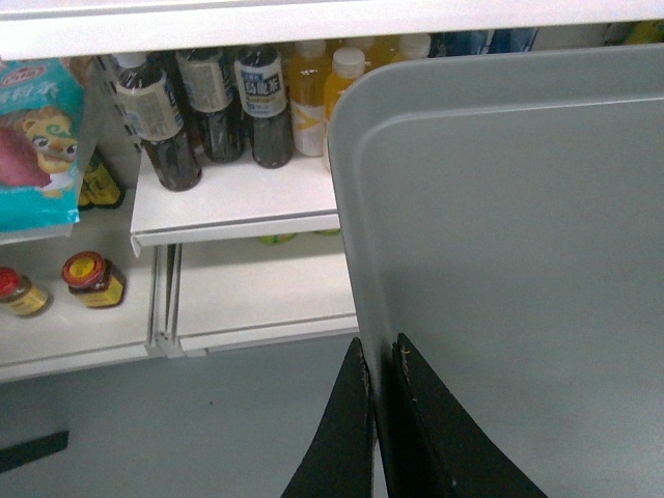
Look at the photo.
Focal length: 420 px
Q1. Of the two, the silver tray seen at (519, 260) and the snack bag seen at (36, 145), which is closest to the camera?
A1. The silver tray is closer.

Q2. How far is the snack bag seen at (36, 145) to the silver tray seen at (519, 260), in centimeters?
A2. I get 65.2 cm.

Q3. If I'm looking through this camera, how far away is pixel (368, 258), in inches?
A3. Looks like 4.5 in.

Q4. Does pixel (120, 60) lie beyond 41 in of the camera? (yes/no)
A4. no

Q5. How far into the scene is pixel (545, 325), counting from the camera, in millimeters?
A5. Around 108 mm.

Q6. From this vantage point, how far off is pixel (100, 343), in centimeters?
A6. That's 78.8 cm.

